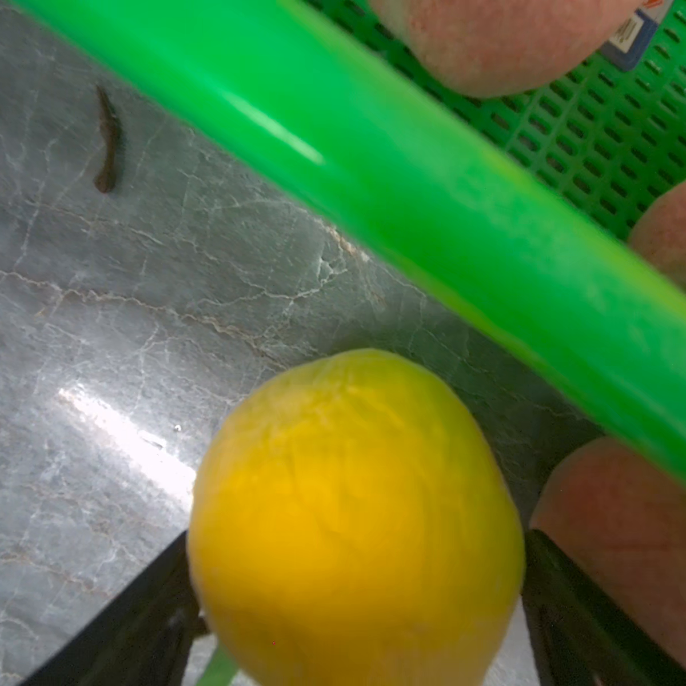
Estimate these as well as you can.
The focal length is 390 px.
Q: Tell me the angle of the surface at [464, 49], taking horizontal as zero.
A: About 86°.
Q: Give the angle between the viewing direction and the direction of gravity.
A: About 3°.
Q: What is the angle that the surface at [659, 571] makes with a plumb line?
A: About 29°.
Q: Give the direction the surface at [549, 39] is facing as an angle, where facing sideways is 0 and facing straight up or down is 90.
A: About 14°.
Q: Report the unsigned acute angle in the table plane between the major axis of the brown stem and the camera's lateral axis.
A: About 88°.
